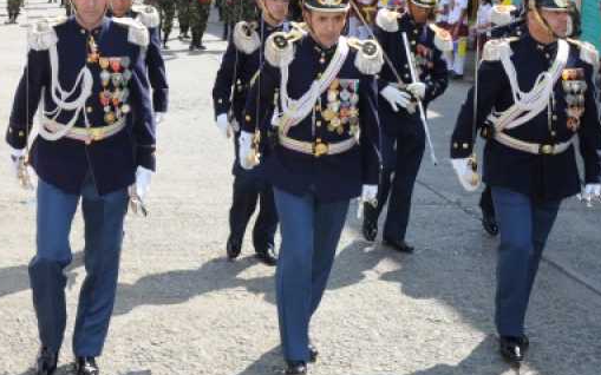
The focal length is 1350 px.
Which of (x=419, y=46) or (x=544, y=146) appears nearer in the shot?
(x=544, y=146)

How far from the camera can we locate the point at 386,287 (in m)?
8.24

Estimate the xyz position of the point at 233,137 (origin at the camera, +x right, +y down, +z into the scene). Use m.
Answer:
(-0.44, -0.33, 8.92)

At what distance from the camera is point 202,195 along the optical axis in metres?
10.7

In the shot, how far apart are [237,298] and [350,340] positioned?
95 centimetres

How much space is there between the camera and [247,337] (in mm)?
7111

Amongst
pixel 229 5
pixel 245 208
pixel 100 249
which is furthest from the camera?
pixel 229 5

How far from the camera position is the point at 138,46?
21.0 feet

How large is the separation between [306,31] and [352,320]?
5.78 ft

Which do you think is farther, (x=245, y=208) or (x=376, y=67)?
(x=245, y=208)

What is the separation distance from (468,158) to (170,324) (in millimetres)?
1817

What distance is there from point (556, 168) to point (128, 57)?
2.24m

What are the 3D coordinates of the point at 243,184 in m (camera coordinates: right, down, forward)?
(-0.36, -0.02, 8.70)

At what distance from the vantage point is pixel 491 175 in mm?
6921

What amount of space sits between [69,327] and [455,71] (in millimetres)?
13778

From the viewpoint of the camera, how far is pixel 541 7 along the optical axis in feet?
22.3

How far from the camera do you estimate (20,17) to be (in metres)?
29.7

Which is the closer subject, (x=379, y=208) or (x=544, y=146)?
(x=544, y=146)

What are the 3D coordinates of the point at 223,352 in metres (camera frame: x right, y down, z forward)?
(-0.39, 0.83, 6.87)

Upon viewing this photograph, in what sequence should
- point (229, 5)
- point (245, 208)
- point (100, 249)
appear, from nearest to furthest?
point (100, 249) → point (245, 208) → point (229, 5)

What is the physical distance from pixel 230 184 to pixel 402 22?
265 centimetres

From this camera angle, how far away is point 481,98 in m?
6.96

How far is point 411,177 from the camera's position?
363 inches
